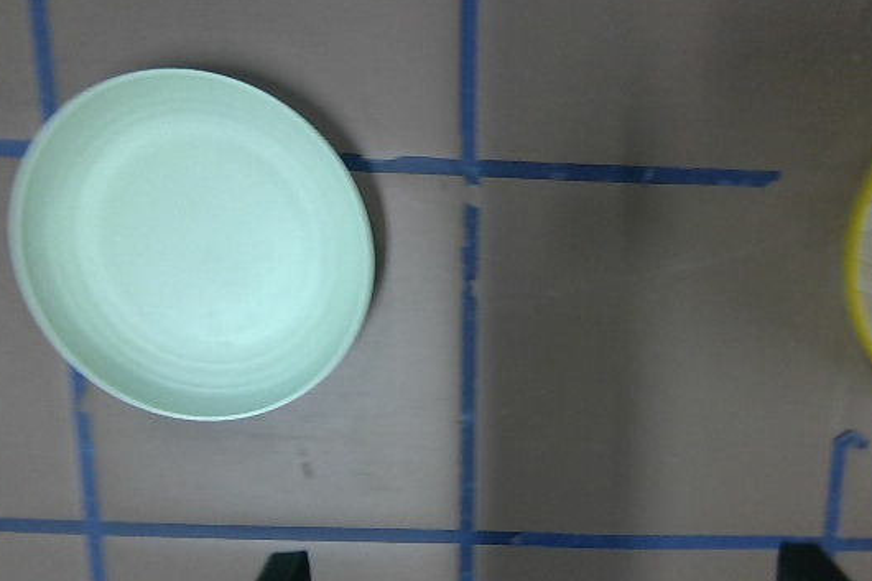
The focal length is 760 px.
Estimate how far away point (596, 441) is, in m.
0.490
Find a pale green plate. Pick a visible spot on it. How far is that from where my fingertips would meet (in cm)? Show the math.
Where the fingertips would meet: pixel (539, 569), depth ≈ 16.0 cm
Pale green plate: pixel (188, 226), depth ≈ 45.1 cm
Forward = object depth − fingertip depth = 45.1 − 16.0 = 29.1 cm
Right of the fingertips ≈ -18.5 cm
Down from the fingertips ≈ -9.9 cm
Distance = √(forward² + right² + down²) = √(29.1² + (-18.5)² + (-9.9)²) = 35.9 cm
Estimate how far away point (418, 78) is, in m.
0.441
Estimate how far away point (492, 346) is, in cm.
47.6
